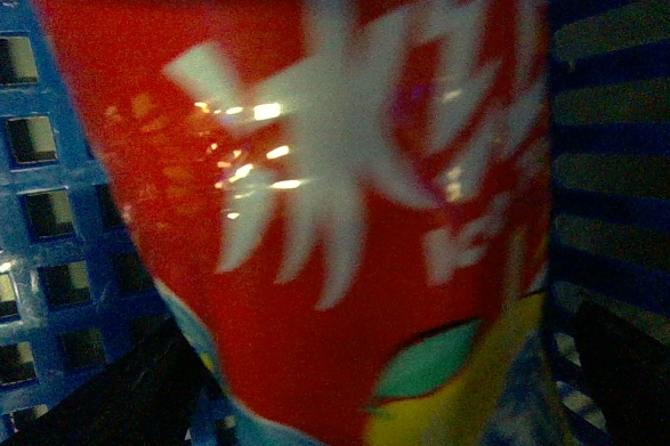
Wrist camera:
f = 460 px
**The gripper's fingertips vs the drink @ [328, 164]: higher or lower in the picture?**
lower

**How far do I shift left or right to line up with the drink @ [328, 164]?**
1.1 cm left

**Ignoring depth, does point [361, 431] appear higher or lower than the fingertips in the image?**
lower

